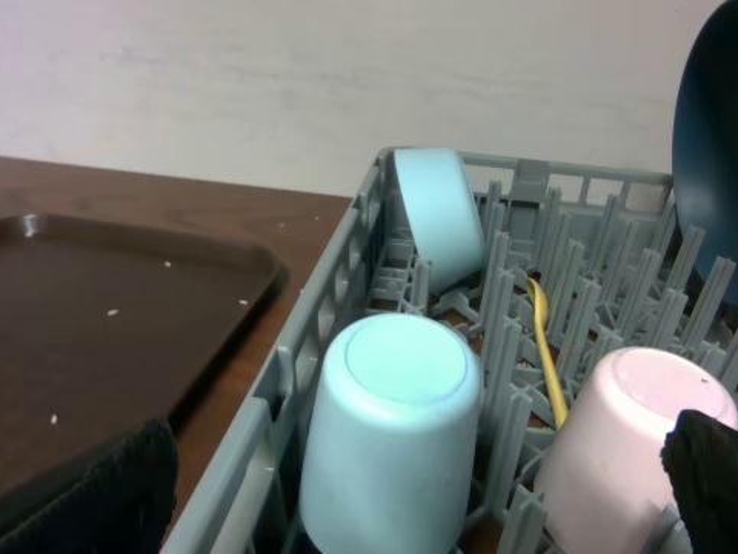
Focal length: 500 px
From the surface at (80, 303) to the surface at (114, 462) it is 38.7 centimetres.
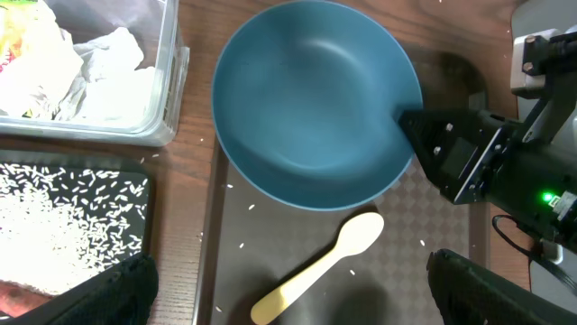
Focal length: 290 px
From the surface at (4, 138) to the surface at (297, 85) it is 28.7 centimetres.
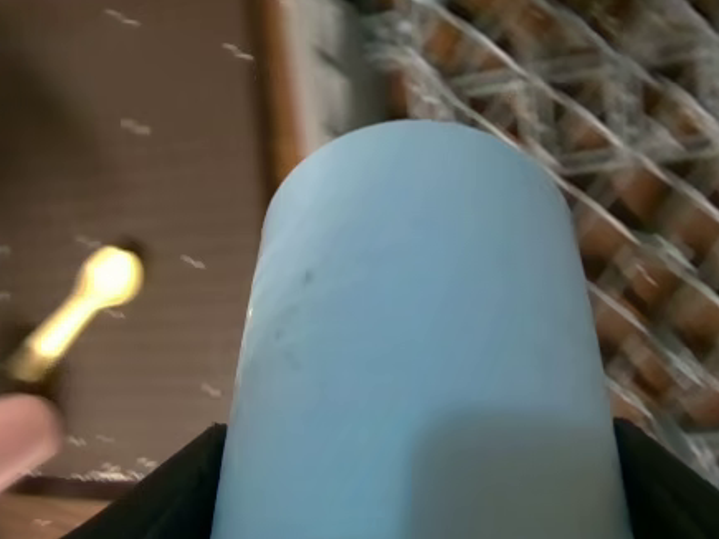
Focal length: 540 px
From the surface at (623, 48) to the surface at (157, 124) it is 31.9 centimetres.
